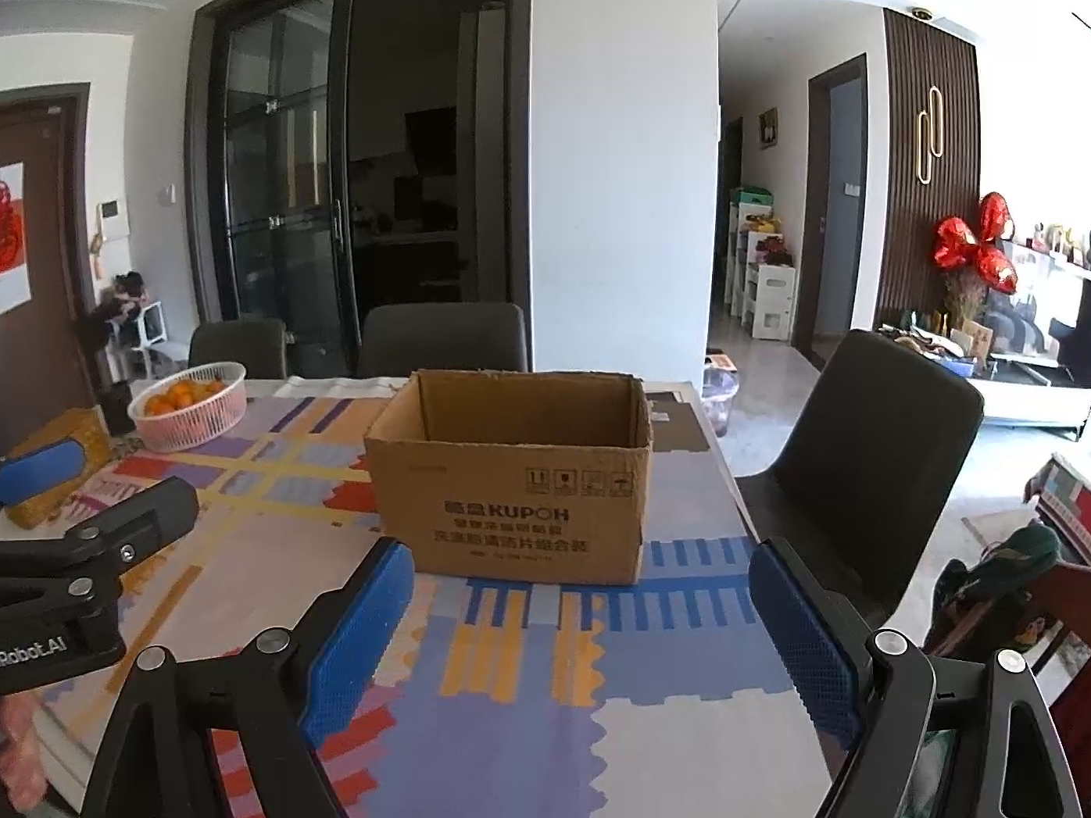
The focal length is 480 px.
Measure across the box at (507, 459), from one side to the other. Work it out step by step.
Actual size ≈ 20.5 cm
Edge pixels: (505, 578), (510, 372)
Size in pixels = √((510 - 505)² + (578 - 372)²) = 206 px
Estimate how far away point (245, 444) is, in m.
0.640
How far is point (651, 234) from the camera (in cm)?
147.8
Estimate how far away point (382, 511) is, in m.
0.394
